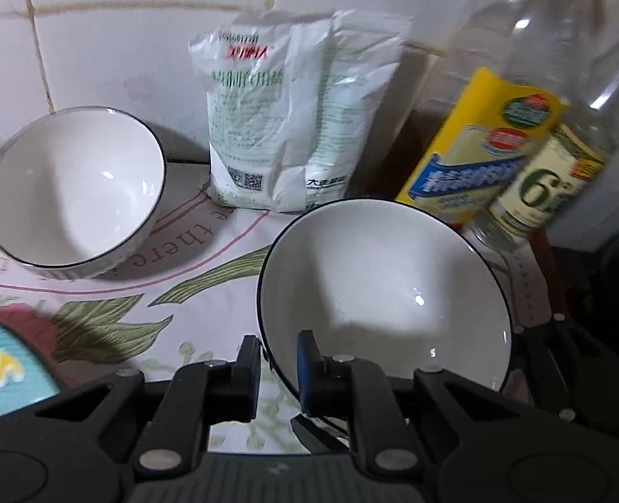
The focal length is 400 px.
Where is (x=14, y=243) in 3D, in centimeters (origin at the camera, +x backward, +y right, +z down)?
(-18.4, -16.6, -0.5)

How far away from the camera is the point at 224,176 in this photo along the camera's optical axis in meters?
0.252

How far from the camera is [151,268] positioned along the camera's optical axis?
0.246 metres

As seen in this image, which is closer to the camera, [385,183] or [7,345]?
[7,345]

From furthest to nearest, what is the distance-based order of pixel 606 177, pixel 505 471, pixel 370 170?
pixel 606 177
pixel 370 170
pixel 505 471

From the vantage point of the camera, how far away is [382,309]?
21.0cm

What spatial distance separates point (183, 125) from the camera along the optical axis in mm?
270

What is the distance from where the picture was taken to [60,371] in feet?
0.652

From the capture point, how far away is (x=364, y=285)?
0.694 ft

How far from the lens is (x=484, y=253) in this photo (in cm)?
32.3

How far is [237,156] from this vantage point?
234 millimetres

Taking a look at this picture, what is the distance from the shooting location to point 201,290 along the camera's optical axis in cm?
24.8

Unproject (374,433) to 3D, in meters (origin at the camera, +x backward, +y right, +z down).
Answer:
(-0.070, 0.013, 0.034)

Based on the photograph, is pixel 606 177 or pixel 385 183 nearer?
pixel 385 183

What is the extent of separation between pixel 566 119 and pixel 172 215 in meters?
0.281

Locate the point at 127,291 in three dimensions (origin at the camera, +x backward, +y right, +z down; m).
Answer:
(-0.234, -0.114, 0.026)

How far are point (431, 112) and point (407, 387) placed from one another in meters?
0.216

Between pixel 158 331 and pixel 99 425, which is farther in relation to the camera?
pixel 158 331

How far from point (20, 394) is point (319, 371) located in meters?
0.167

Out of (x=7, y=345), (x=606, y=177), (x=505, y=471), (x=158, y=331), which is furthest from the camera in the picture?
(x=606, y=177)

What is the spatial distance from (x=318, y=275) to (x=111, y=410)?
142 mm

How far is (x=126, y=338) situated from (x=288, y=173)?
0.470 feet

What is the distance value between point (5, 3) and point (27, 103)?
8.6 centimetres
